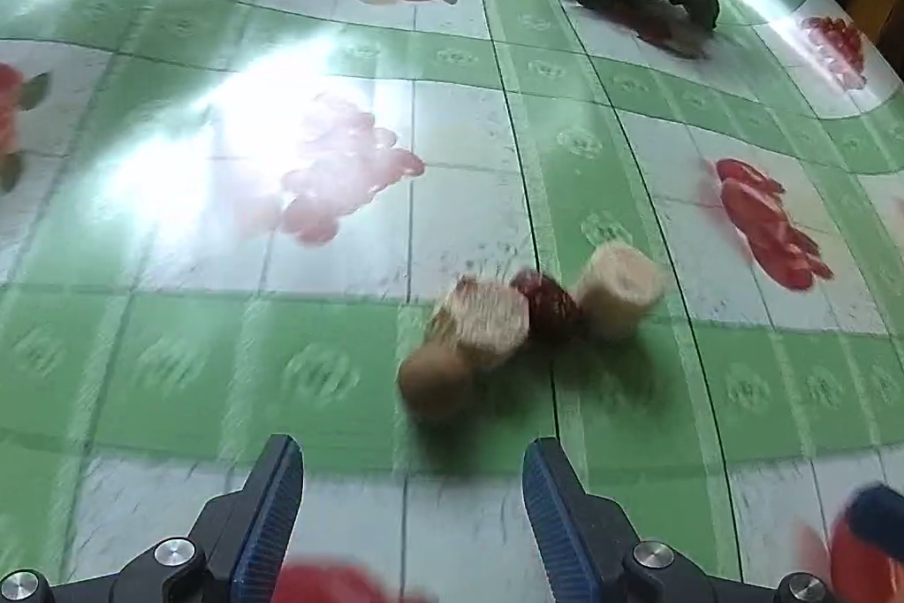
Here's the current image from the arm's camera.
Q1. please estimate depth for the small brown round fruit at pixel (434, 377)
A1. 14cm

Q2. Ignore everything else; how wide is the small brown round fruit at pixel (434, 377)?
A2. 2cm

